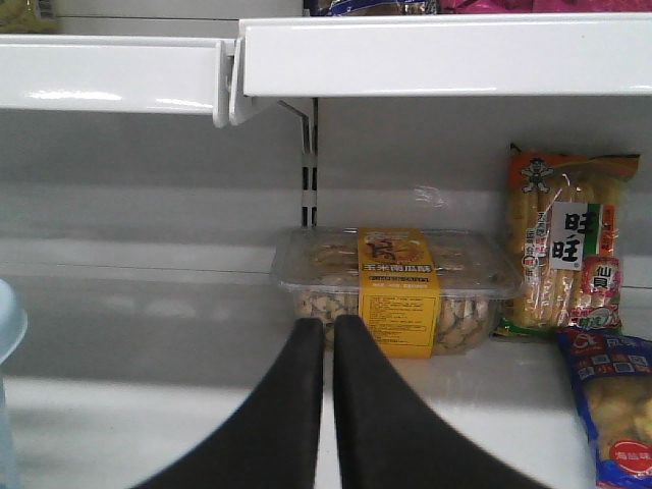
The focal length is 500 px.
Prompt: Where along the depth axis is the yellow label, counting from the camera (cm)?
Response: 45

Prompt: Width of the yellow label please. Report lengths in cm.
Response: 7

